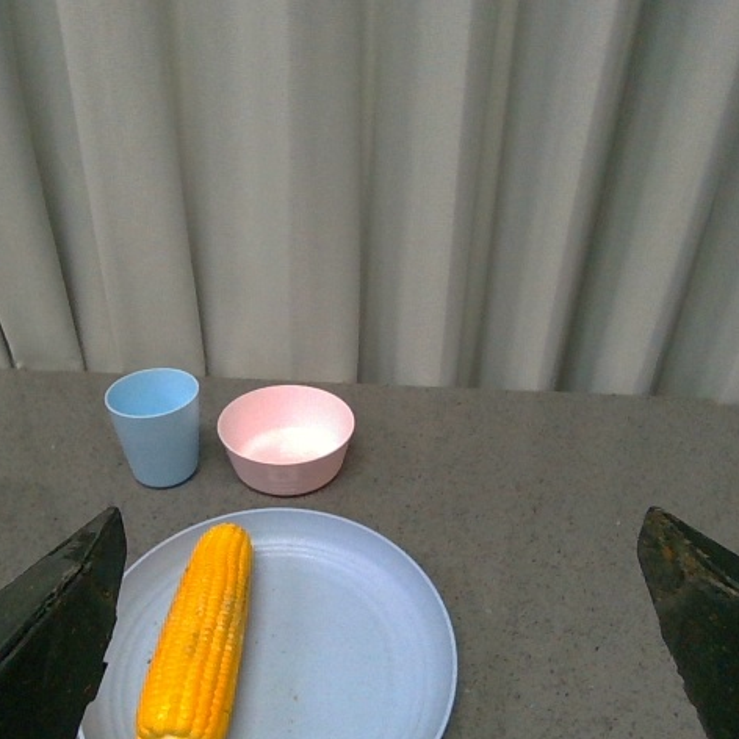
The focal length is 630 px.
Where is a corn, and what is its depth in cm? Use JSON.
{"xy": [187, 697], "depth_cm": 32.0}
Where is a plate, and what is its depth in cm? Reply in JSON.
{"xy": [351, 645], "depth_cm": 40.0}
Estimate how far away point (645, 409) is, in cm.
65.2
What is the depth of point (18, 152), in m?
0.591
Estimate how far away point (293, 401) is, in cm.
60.5
